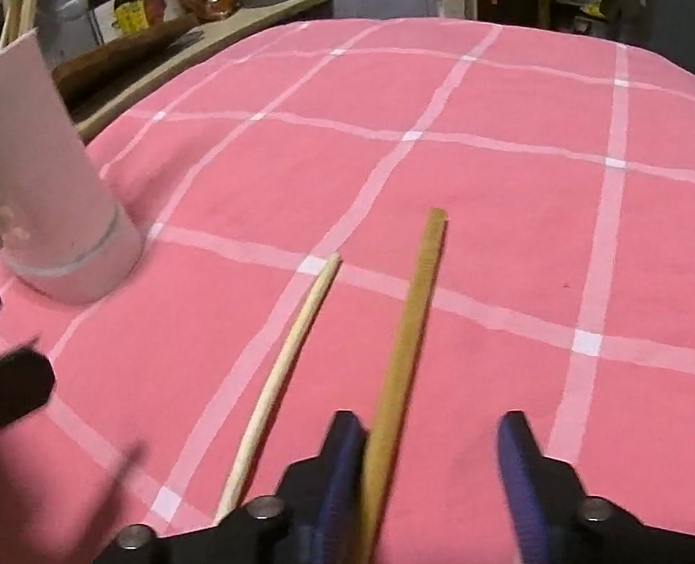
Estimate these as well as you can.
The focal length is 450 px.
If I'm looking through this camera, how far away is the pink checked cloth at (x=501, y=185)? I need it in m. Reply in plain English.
The depth is 0.190 m.

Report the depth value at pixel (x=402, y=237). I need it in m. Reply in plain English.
The depth is 0.181 m.

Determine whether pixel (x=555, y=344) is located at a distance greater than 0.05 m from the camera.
yes

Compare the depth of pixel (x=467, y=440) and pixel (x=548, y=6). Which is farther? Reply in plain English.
That's pixel (x=548, y=6).

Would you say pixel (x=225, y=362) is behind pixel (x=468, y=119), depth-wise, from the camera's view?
no

